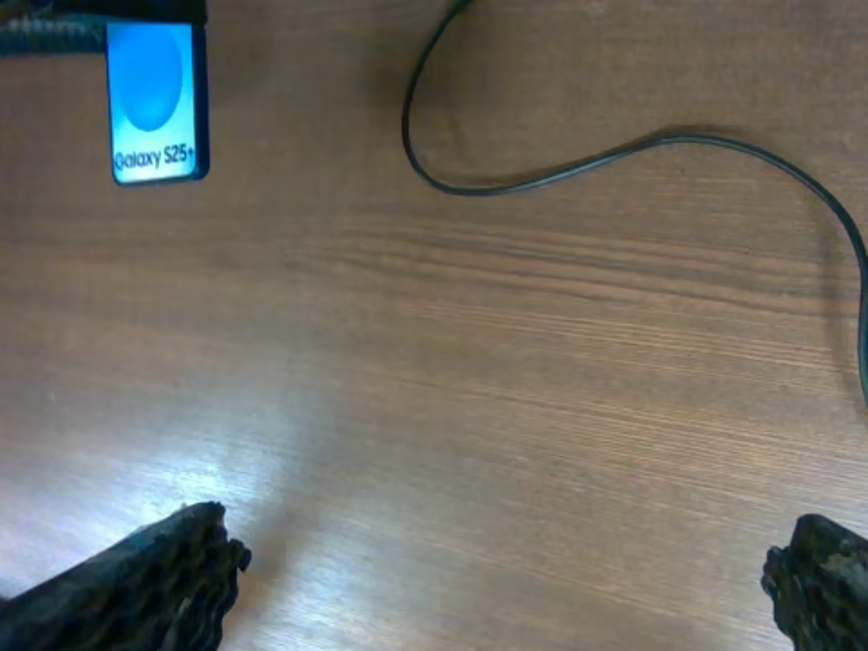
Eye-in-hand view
### Distance from the jaw tips to the phone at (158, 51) along the approach axis, in meters? Just the number.
0.259

### lateral delta fingertips to the phone
Answer in meters.
left 0.185

### which way in the cam pic up or down so the jaws face the phone
up

